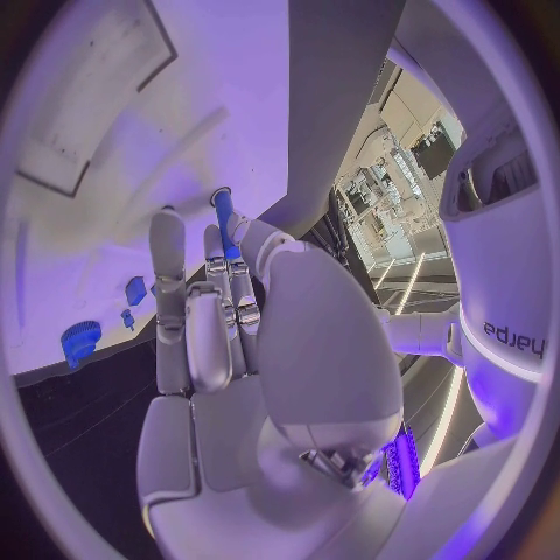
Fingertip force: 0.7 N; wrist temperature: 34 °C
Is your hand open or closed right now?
Partly closed
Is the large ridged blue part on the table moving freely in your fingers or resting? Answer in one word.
Resting
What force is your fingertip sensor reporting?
My fingertip sensor is reporting 0.7 N.
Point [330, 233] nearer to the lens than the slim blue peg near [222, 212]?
nope
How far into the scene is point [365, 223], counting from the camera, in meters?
2.94 m
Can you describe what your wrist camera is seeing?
A grey robotic hand is reaching over a pale tabletop with a blue cylindrical object at its fingertips and a few other blue parts lying nearby.
